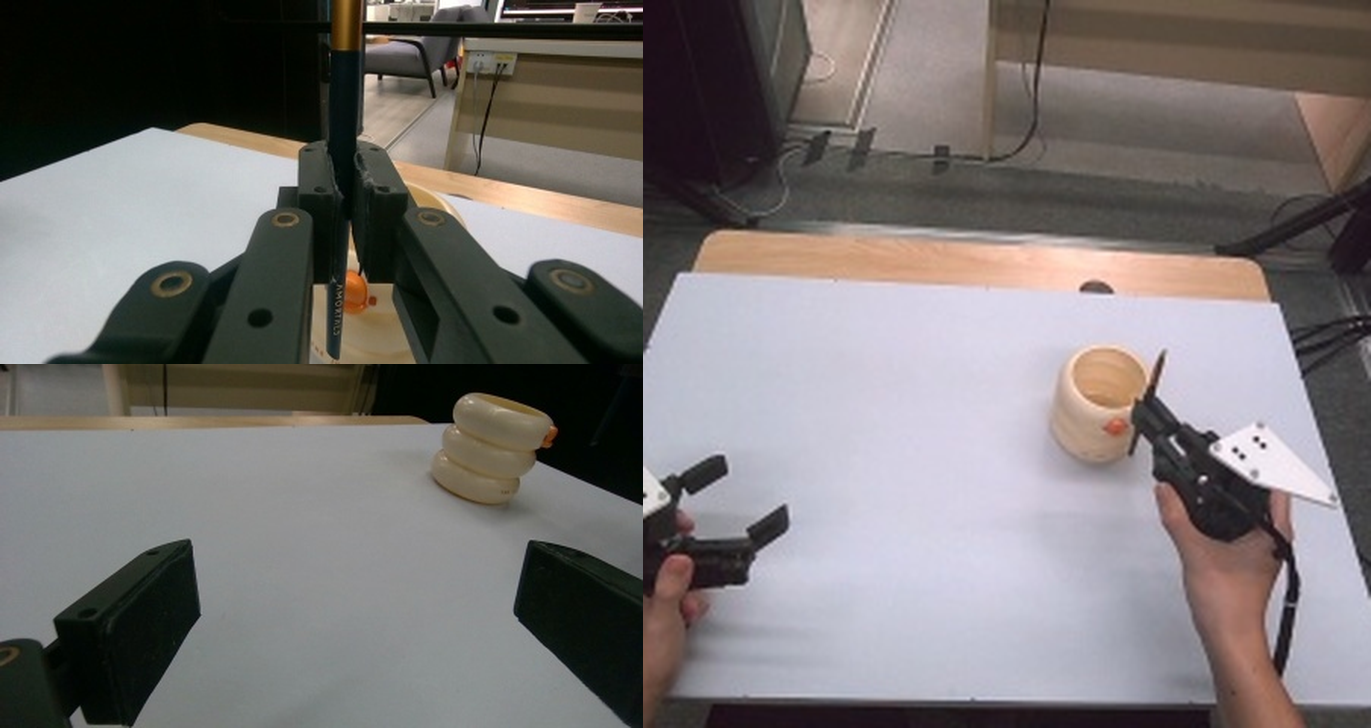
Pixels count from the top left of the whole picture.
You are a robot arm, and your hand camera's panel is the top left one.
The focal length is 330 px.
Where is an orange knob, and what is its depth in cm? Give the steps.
Location: (354, 290)
Endpoints: (355, 271), (355, 313)
Span in the image = 313 - 271 = 42 px
Actual span ≈ 2.0 cm
Distance from the camera = focal length * actual span / span in the image = 330 * 2.0 / 42 = 15.7 cm
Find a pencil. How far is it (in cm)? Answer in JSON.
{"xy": [345, 136], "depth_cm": 8.4}
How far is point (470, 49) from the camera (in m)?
1.29
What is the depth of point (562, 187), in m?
1.65
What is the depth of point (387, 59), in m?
3.13
